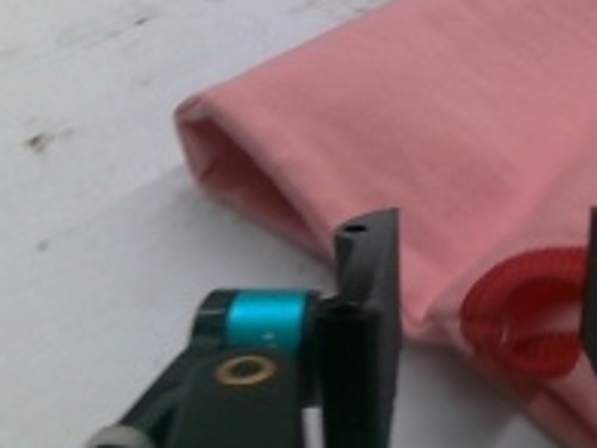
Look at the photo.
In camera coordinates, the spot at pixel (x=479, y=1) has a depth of 255 mm.
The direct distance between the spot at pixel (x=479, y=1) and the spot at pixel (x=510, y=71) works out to 42 mm.
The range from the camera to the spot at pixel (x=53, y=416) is 149 mm.
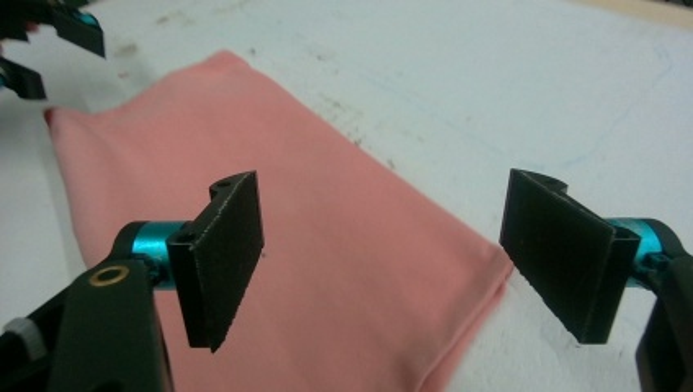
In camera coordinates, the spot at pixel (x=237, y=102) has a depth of 305 mm.
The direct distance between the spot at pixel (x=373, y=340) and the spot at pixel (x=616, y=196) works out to 160 mm.
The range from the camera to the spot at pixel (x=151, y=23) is 432 mm.
